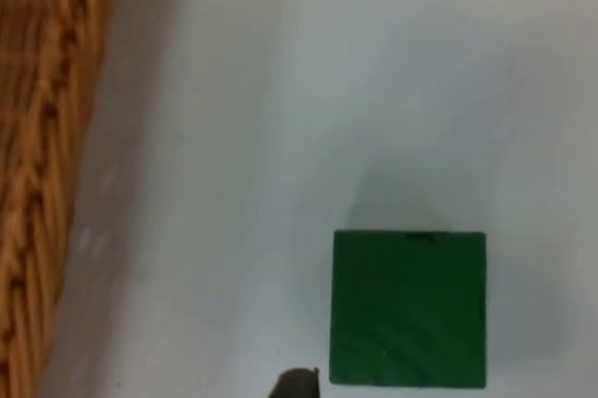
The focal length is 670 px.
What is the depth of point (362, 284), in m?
0.216
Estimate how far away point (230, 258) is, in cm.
26.8
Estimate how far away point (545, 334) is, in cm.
26.1
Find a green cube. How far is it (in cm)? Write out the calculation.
Pixel: (408, 290)
Edges: (331, 307), (485, 310)
Size in the image = sqrt((485 - 331)**2 + (310 - 307)**2) = 154 px
Real size ~ 4.9 cm
Distance = focal length * real size / size in the image = 670 * 4.9 / 154 = 21.3 cm
